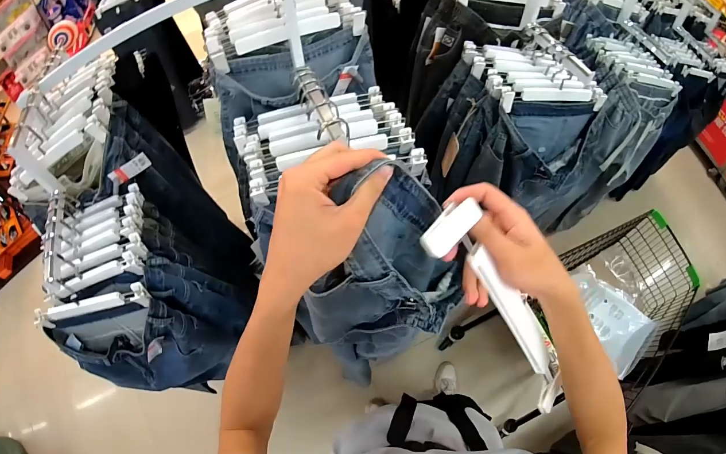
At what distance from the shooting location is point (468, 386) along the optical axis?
4.554 feet

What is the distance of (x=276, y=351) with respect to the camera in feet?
0.995

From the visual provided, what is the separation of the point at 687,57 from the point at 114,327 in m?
2.125

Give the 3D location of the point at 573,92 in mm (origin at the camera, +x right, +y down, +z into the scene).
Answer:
(495, -332, 687)

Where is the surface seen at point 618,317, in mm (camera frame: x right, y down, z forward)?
(928, 316, 1001)

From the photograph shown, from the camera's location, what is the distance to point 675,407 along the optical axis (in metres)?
0.774

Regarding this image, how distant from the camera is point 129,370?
658 mm

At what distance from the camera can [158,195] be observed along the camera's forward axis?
0.681 m

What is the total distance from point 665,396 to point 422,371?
3.633 feet

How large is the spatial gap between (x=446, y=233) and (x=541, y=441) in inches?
55.36

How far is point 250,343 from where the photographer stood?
300 mm

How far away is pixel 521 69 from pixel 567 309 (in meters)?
0.651

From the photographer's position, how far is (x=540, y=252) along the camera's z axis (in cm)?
30.4

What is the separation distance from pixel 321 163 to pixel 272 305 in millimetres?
120

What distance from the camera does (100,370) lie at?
0.589 meters

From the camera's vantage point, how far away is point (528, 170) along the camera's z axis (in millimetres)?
827

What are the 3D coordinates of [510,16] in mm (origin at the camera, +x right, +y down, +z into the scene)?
(359, -541, 717)
